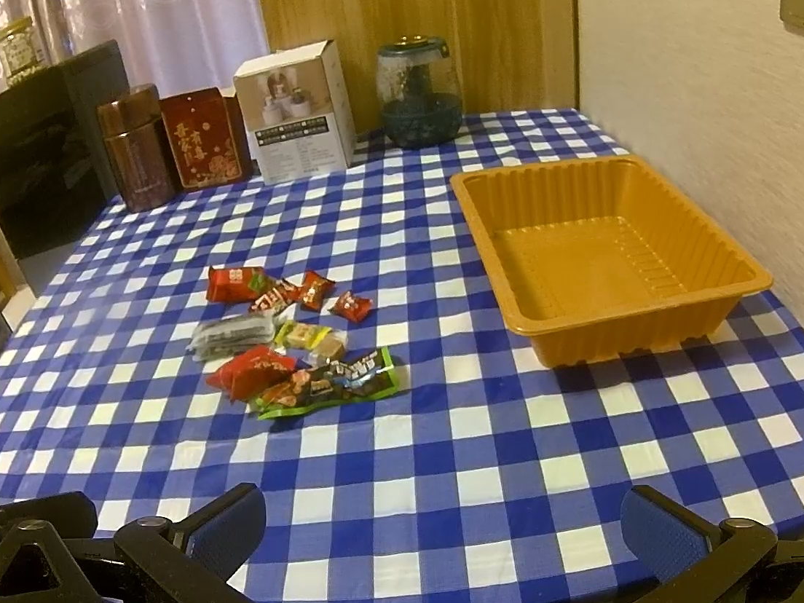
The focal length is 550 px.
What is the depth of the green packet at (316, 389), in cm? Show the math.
Physical span ≈ 11.4 cm
Endpoints: (256, 406), (395, 369)
Span in pixels = √((395 − 256)² + (406 − 369)²) = 144 px
Depth = focal length × physical span / span in pixels = 550 × 11.4 / 144 = 43.5 cm
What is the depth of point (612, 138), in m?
0.78
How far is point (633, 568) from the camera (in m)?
0.28
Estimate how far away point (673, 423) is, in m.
0.36
